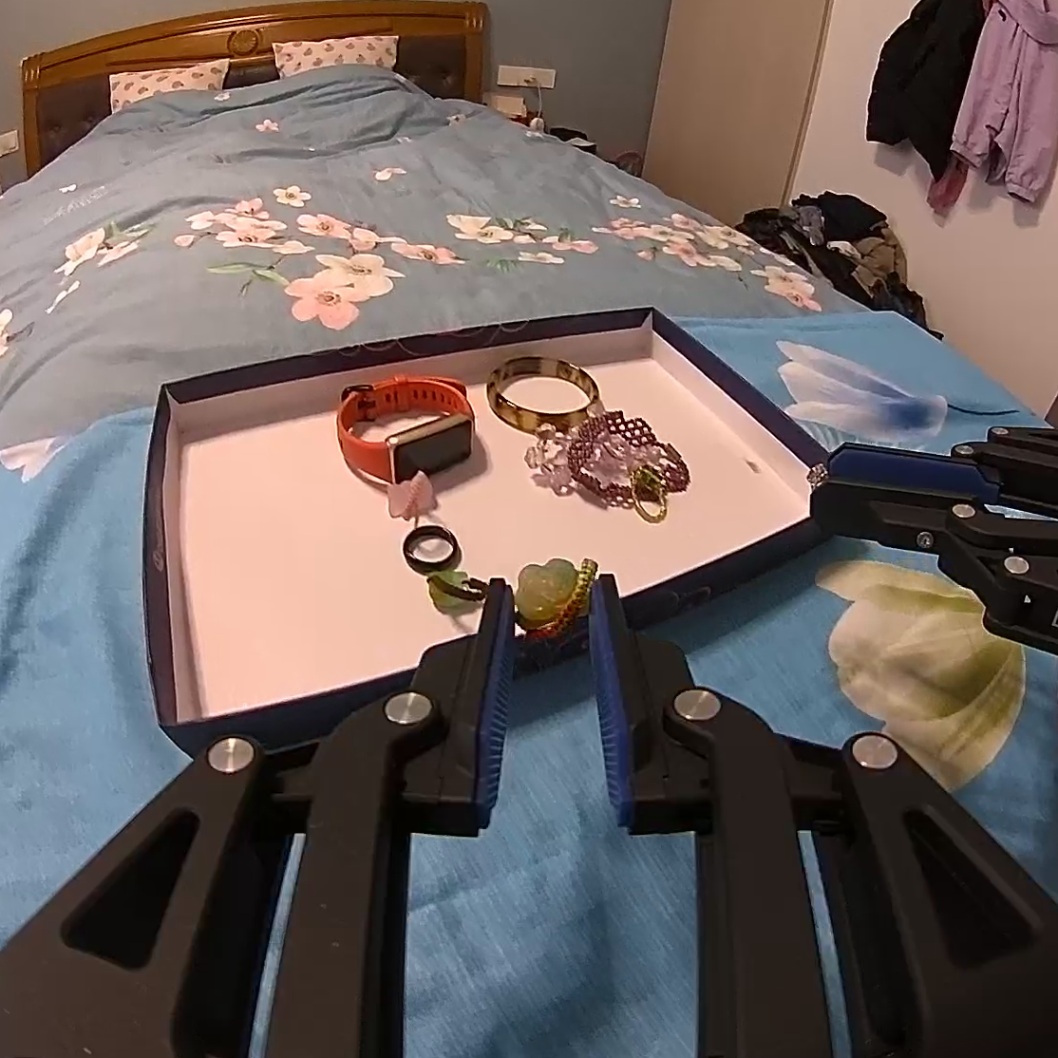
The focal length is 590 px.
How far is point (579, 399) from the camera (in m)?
0.329
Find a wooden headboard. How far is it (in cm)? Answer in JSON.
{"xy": [443, 54], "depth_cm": 178.7}
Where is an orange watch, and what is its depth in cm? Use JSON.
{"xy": [438, 444], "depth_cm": 25.7}
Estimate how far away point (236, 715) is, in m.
0.135
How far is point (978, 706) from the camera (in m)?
0.188
